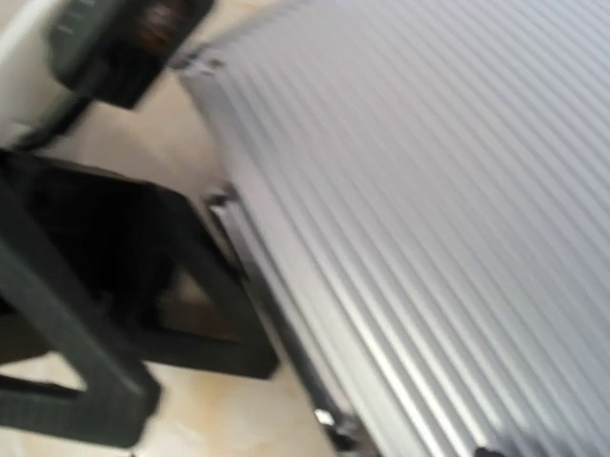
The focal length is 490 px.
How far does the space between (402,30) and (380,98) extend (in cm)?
3.0

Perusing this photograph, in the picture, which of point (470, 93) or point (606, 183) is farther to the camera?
point (470, 93)

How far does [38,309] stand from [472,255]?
100 mm

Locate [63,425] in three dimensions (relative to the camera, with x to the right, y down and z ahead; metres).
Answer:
(-0.050, 0.042, 0.093)

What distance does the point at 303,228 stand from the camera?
0.131 m

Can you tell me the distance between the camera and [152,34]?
139 mm

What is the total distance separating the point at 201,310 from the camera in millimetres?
195

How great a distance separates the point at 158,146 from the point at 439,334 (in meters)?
0.179

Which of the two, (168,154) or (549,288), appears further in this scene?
(168,154)

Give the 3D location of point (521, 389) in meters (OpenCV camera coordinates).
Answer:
(0.050, 0.036, 0.101)

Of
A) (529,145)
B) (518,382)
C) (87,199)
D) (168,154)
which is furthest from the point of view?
(168,154)

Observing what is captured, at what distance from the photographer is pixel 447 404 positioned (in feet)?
0.342

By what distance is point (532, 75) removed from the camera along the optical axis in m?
0.134

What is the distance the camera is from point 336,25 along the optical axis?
0.161m

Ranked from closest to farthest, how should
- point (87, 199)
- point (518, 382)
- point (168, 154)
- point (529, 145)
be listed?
point (518, 382) → point (529, 145) → point (87, 199) → point (168, 154)

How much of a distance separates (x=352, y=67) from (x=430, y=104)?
29 millimetres

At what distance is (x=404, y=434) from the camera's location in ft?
0.341

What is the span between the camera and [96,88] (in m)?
0.134

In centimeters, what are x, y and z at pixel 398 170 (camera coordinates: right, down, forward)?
(2.7, -1.6, 13.2)

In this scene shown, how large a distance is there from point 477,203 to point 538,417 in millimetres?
55

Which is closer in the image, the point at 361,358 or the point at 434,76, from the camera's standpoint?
the point at 361,358

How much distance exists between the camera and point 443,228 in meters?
0.122
